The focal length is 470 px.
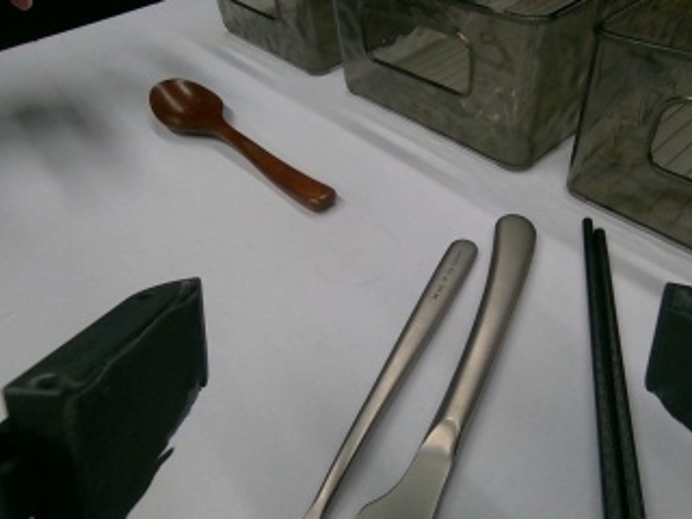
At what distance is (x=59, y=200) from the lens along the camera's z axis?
28.8cm

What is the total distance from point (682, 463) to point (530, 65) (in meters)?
0.159

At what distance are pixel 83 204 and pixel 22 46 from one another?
331 mm

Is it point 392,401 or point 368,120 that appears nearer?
point 392,401

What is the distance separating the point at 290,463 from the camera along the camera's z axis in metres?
0.154

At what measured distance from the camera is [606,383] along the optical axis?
151 mm

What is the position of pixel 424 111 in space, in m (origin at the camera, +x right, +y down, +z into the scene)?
(0.045, -0.085, 0.266)

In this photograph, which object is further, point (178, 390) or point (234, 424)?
point (234, 424)

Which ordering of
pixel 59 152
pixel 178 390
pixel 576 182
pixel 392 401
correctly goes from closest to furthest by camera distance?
1. pixel 178 390
2. pixel 392 401
3. pixel 576 182
4. pixel 59 152

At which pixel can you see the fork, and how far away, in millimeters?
[394, 373], 168 millimeters

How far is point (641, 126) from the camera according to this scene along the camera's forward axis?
17.3cm

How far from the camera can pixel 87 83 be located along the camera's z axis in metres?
0.404

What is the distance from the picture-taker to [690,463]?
0.131 metres

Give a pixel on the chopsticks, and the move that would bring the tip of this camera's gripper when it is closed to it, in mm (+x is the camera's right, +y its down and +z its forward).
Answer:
(608, 368), offset (73, 31, 43)

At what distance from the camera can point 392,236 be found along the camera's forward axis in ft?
0.717

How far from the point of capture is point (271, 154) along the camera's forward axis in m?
0.270

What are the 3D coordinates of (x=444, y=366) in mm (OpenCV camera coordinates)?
(36, 39, 168)

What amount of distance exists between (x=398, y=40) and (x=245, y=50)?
170 mm

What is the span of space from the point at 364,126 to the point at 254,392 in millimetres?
179
